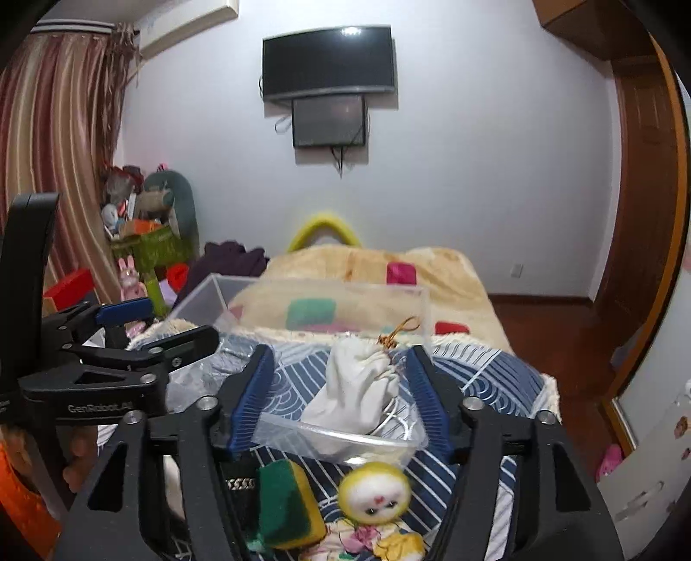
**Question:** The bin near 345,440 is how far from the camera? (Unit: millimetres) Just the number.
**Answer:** 138

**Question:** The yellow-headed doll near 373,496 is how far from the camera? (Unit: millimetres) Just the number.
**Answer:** 125

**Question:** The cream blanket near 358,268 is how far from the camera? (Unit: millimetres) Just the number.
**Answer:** 759

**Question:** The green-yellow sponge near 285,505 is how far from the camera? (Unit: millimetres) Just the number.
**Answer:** 124

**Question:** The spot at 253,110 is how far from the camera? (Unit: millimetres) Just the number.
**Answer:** 1287

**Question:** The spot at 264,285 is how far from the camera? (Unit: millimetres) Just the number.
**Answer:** 299

